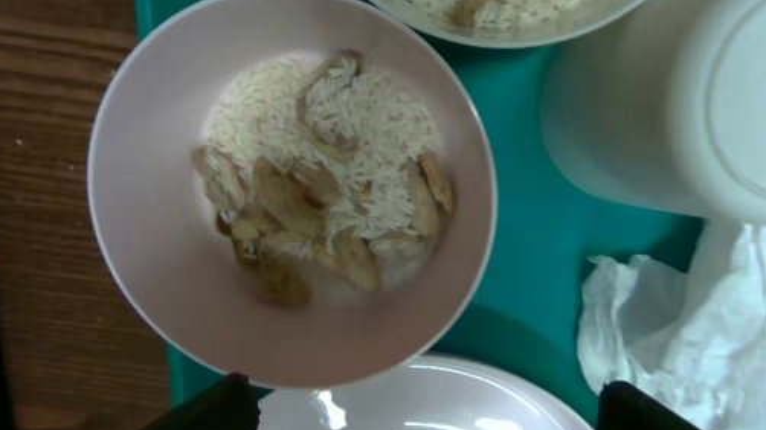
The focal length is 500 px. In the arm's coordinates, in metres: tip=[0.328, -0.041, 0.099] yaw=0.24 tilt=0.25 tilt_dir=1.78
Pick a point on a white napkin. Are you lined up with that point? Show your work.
White napkin: at (690, 336)
Going straight down, the gripper lands at: (424, 271)
Gap right in the picture ≈ 0.081 m
Gap up in the picture ≈ -0.010 m
Picture right, in the arm's axes = (cos(yaw), sin(yaw)) = (cos(0.24), sin(0.24)) = (0.971, 0.238)
Picture up, in the arm's axes = (-sin(yaw), cos(yaw)) = (-0.238, 0.971)
Move = gap right × picture right + gap up × picture up = 0.081 × (0.971, 0.238) + (-0.010) × (-0.238, 0.971) = (0.081, 0.010) m
New position = tip + move = (0.328, -0.041) + (0.081, 0.010) = (0.409, -0.031) m
Length of the move = √(0.081² + 0.010²) = 0.082 m
Lined up (within 0.02 m)? 0.082 ≥ 0.02, so no
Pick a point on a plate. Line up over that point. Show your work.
Plate: at (443, 429)
Going straight down, the gripper lands at: (424, 271)
Gap right in the picture ≈ 0.009 m
Gap up in the picture ≈ -0.075 m
Picture right, in the arm's axes = (cos(yaw), sin(yaw)) = (cos(0.24), sin(0.24)) = (0.971, 0.238)
Picture up, in the arm's axes = (-sin(yaw), cos(yaw)) = (-0.238, 0.971)
Move = gap right × picture right + gap up × picture up = 0.009 × (0.971, 0.238) + (-0.075) × (-0.238, 0.971) = (0.027, -0.071) m
New position = tip + move = (0.328, -0.041) + (0.027, -0.071) = (0.355, -0.112) m
Length of the move = √(0.027² + (-0.071)²) = 0.076 m
Already lined up (within 0.02 m)? 0.076 ≥ 0.02, so no
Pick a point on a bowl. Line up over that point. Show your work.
Bowl: at (307, 346)
Going straight down, the gripper lands at: (424, 271)
Gap right in the picture ≈ -0.042 m
Gap up in the picture ≈ -0.027 m
Picture right, in the arm's axes = (cos(yaw), sin(yaw)) = (cos(0.24), sin(0.24)) = (0.971, 0.238)
Picture up, in the arm's axes = (-sin(yaw), cos(yaw)) = (-0.238, 0.971)
Move = gap right × picture right + gap up × picture up = -0.042 × (0.971, 0.238) + (-0.027) × (-0.238, 0.971) = (-0.034, -0.036) m
New position = tip + move = (0.328, -0.041) + (-0.034, -0.036) = (0.294, -0.077) m
Length of the move = √((-0.034)² + (-0.036)²) = 0.050 m
Already lined up (within 0.02 m)? 0.050 ≥ 0.02, so no
